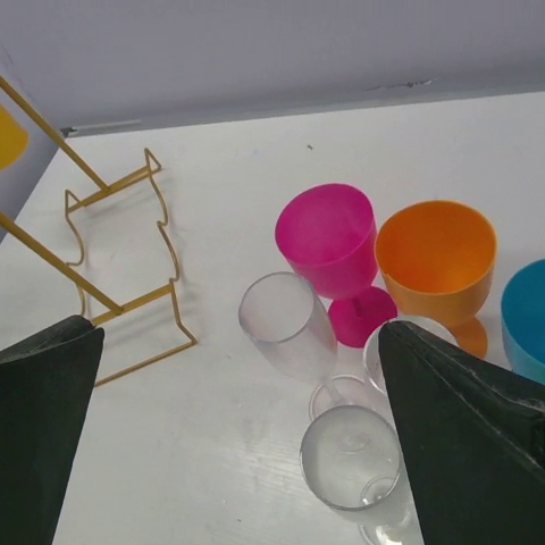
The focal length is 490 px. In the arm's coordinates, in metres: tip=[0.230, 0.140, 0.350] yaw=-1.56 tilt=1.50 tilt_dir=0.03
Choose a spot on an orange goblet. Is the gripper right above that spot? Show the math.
Orange goblet: at (435, 249)
Spot straight below the gripper: (345, 457)
Error right in the image ≈ 0.079 m
Error up in the image ≈ 0.175 m
Image right, in the arm's axes = (cos(yaw), sin(yaw)) = (cos(-1.56), sin(-1.56)) = (0.011, -1.000)
Image up, in the arm's axes = (-sin(yaw), cos(yaw)) = (1.000, 0.011)
Move = error right * image right + error up * image up = 0.079 * (0.011, -1.000) + 0.175 * (1.000, 0.011) = (0.176, -0.077) m
Goal = tip + move = (0.230, 0.140) + (0.176, -0.077) = (0.406, 0.063) m
Length of the move = sqrt(0.176^2 + (-0.077)^2) = 0.192 m
Lined up (within 0.02 m)? 0.192 >= 0.02, so no
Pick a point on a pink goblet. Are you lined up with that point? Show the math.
Pink goblet: at (325, 233)
Spot straight below the gripper: (345, 457)
Error right in the image ≈ -0.010 m
Error up in the image ≈ 0.221 m
Image right, in the arm's axes = (cos(yaw), sin(yaw)) = (cos(-1.56), sin(-1.56)) = (0.011, -1.000)
Image up, in the arm's axes = (-sin(yaw), cos(yaw)) = (1.000, 0.011)
Move = error right * image right + error up * image up = -0.010 * (0.011, -1.000) + 0.221 * (1.000, 0.011) = (0.221, 0.012) m
Goal = tip + move = (0.230, 0.140) + (0.221, 0.012) = (0.451, 0.152) m
Length of the move = sqrt(0.221^2 + 0.012^2) = 0.221 m
Lined up (within 0.02 m)? 0.221 >= 0.02, so no
